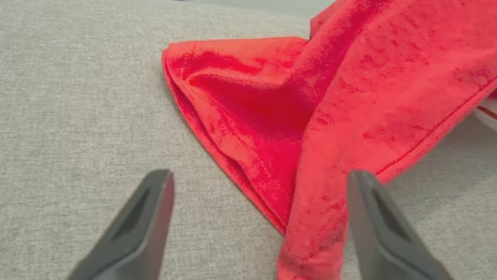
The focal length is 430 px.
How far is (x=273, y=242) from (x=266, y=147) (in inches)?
2.28

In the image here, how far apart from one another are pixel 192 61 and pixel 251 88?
47 millimetres

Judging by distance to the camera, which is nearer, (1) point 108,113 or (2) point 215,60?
(1) point 108,113

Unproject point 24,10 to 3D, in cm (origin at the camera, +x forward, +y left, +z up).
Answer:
(32.3, 16.6, 9.7)

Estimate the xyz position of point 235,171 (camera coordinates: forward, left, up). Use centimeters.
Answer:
(22.3, 0.6, -1.6)

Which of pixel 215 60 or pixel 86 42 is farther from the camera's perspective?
pixel 86 42

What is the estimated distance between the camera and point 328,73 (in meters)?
0.23

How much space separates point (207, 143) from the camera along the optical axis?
234 millimetres

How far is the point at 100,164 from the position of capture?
0.684 ft

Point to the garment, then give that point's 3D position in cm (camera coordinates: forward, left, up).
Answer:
(388,76), at (20.3, -6.5, 3.0)

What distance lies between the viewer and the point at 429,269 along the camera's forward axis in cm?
7.4

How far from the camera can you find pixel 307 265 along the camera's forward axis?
174 millimetres

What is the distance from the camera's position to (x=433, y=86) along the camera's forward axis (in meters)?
0.19

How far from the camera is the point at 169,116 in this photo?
24.9cm

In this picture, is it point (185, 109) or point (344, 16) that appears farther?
point (185, 109)

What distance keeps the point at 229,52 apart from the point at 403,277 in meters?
0.22

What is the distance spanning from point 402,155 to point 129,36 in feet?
0.71

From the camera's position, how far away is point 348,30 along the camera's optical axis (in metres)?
0.23
